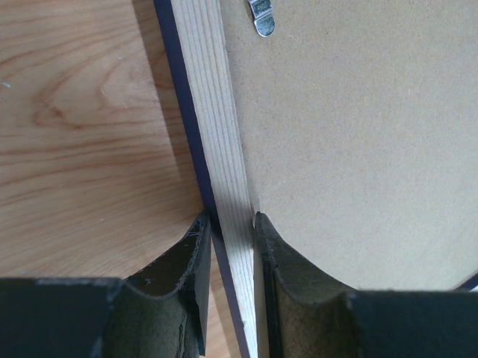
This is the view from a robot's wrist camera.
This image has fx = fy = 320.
The side-to-side move that centers the gripper on the metal clip at pixel column 262, row 24 is 1.1 cm to the right.
In camera coordinates, the metal clip at pixel column 262, row 24 has a depth of 12.2 cm.
